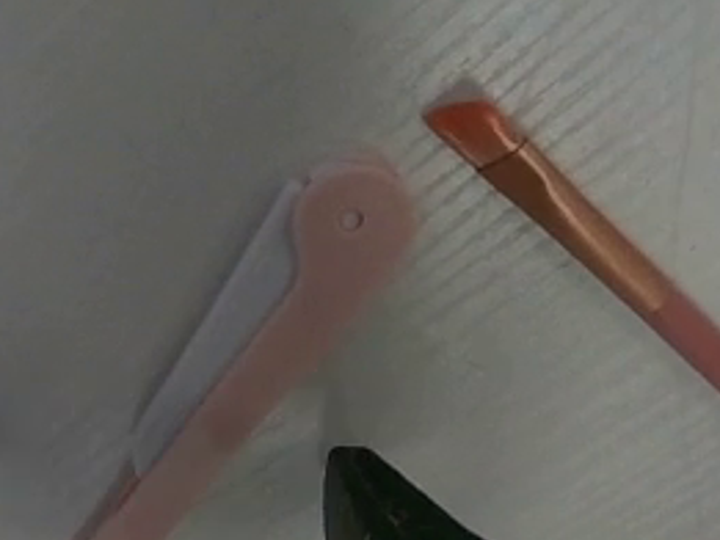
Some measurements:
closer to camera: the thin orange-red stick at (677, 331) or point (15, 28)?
Point (15, 28).
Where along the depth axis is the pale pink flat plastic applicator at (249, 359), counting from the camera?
5.5 inches.
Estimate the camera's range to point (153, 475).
5.8 inches.
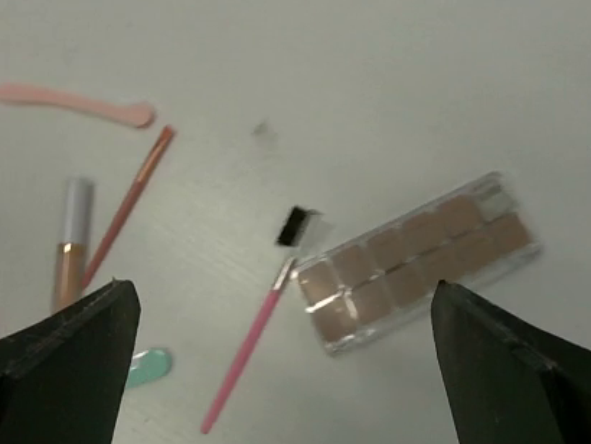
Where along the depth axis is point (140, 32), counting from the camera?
13.5 inches.
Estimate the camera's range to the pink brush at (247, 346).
12.1 inches.
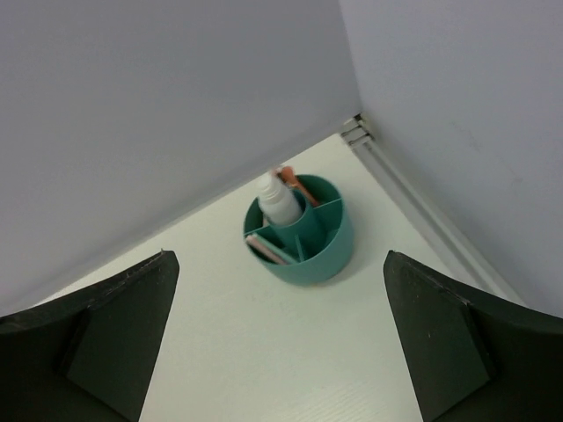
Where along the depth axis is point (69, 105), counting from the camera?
19.9 inches.
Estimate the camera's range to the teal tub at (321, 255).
17.1 inches.
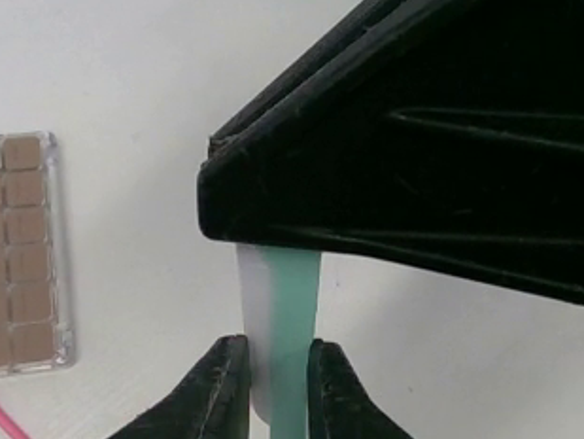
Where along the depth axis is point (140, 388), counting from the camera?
14.4 inches.
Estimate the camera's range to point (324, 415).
4.0 inches.
